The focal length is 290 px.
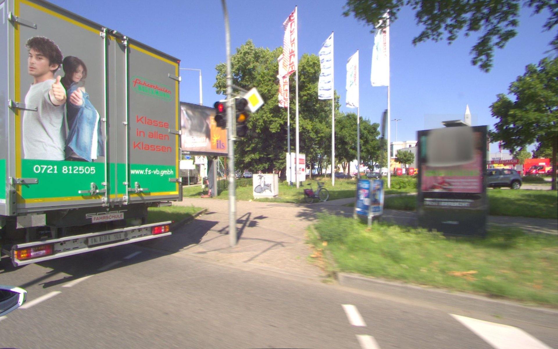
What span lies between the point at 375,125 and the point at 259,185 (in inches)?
992

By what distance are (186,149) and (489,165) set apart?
6254 mm

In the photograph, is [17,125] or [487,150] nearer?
[17,125]

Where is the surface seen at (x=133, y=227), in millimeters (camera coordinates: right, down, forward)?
(-3142, 997, 6163)

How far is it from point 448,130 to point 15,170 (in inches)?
299

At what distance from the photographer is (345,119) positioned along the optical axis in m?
37.0

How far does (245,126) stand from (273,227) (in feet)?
10.3

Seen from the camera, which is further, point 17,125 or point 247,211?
point 247,211

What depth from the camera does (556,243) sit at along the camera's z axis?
4758 millimetres

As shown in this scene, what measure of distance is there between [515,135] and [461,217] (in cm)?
1349

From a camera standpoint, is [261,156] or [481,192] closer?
[481,192]

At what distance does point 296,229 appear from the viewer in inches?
303

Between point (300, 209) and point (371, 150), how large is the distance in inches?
1139

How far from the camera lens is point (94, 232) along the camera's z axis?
6.03 meters

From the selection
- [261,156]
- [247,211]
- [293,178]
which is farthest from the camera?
[261,156]

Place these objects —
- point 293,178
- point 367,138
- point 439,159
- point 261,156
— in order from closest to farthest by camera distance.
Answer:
point 439,159
point 293,178
point 367,138
point 261,156

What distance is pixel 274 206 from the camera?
12.1 metres

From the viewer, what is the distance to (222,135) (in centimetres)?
1829

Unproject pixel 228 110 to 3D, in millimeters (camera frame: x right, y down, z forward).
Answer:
(-1089, -1446, 6152)

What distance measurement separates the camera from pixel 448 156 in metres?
6.49

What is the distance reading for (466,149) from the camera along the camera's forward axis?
631 cm

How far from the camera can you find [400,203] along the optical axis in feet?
36.6

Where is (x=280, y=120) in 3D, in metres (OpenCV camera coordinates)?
(0.23, -7.96, 40.11)
